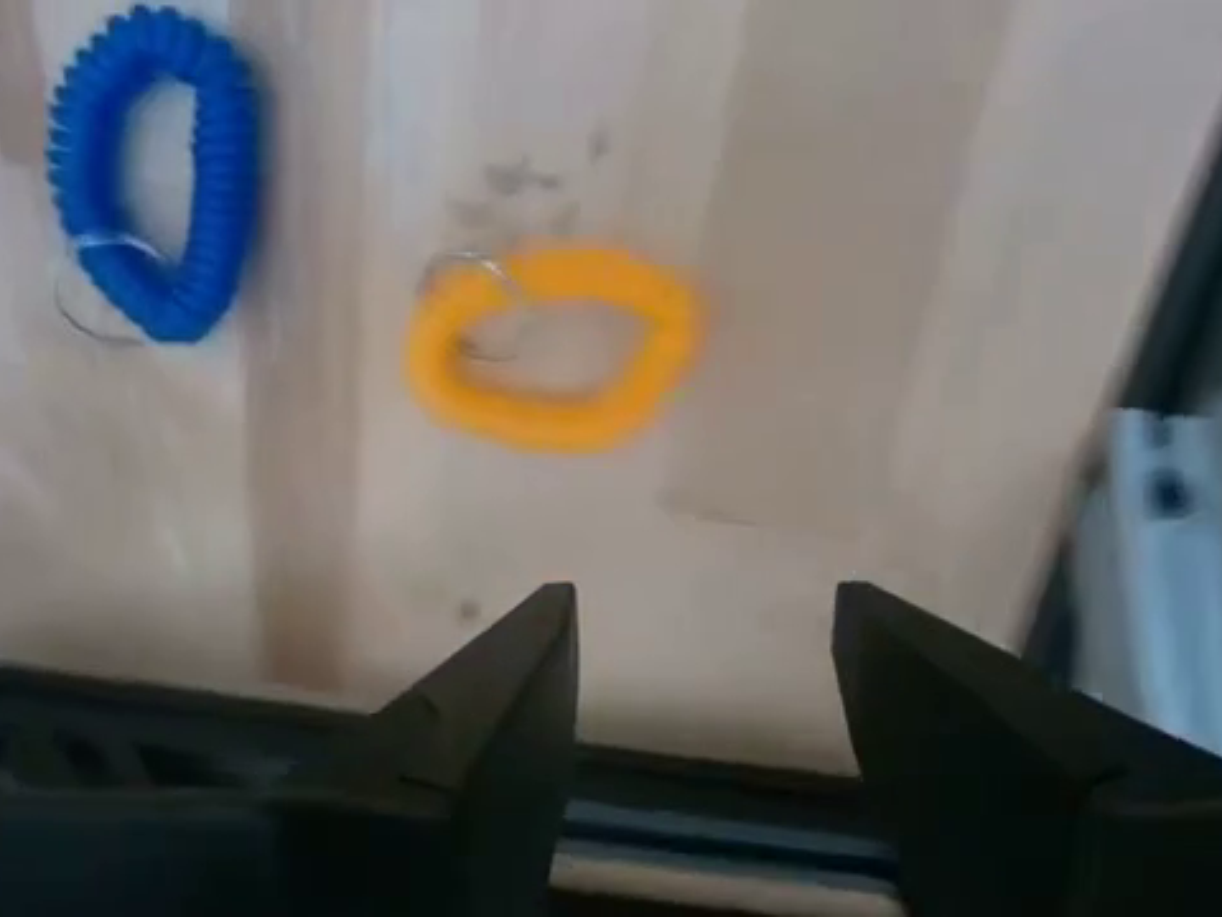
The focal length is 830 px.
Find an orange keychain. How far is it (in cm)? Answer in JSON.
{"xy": [558, 276], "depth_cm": 16.8}
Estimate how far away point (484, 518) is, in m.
0.195
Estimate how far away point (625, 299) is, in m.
0.169
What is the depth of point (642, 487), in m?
0.189
